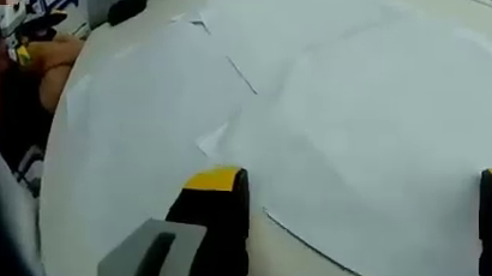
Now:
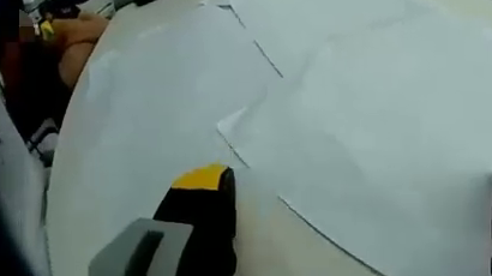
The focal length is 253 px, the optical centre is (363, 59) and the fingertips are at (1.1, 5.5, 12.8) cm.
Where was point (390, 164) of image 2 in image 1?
[372, 172]
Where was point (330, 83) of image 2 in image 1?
[307, 94]
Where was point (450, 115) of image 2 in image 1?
[430, 119]
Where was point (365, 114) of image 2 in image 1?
[344, 123]
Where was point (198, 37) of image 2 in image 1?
[171, 56]
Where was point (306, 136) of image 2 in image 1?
[287, 149]
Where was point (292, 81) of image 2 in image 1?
[269, 94]
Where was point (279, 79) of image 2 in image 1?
[253, 96]
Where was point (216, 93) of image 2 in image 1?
[193, 111]
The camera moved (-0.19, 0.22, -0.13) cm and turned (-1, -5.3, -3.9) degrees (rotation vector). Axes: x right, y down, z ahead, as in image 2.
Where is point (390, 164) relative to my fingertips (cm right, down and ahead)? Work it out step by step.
Same point in image 1: (372, 172)
Lens distortion: small
With the camera's turn undone = (372, 172) rotated by (1, 5.3, 3.9) degrees = (388, 169)
Parallax in y = 169 - 164 = 5 px, too small to triangulate
Estimated depth ≈ 12.3 cm
Right of the camera ≈ 1.4 cm
Down from the camera ≈ 5.4 cm
Offset = (right, down, depth) - fingertips = (1.4, 5.4, 12.3) - (1.1, 5.5, 12.8) = (0.3, -0.1, -0.5) cm
Between the fingers? yes
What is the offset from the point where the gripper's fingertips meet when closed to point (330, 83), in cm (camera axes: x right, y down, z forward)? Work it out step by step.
Same point in image 1: (307, 94)
Lens distortion: small
With the camera's turn undone = (307, 94) rotated by (1, 5.3, 3.9) degrees = (329, 86)
Parallax in y = 86 - 83 = 3 px, too small to triangulate
Estimated depth ≈ 17.5 cm
Right of the camera = (x - centre x) × depth / focal length = (330 - 363) × 17.5 / 253 = -2.3 cm
Down from the camera = (y - centre y) × depth / focal length = (83 - 59) × 17.5 / 253 = 1.7 cm
Offset = (right, down, depth) - fingertips = (-2.3, 1.7, 17.5) - (1.1, 5.5, 12.8) = (-3.4, -3.8, 4.7) cm
Between the fingers? no
